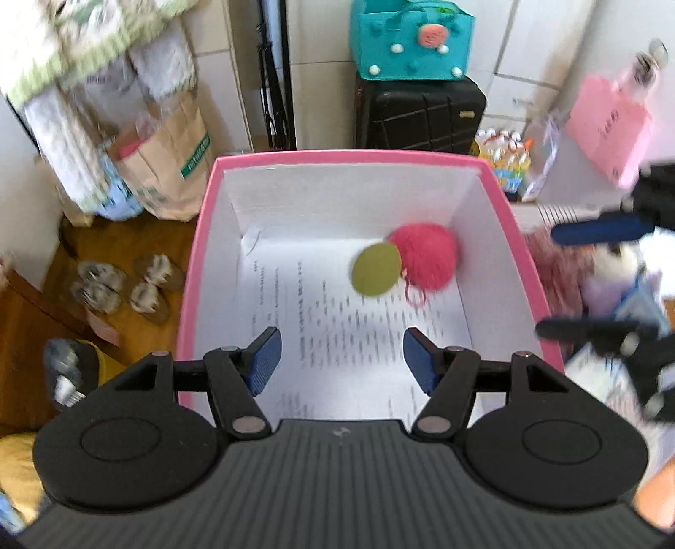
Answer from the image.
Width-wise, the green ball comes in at 0.043m.
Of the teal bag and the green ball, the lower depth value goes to the green ball.
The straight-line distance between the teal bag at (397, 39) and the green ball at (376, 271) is 0.631m.
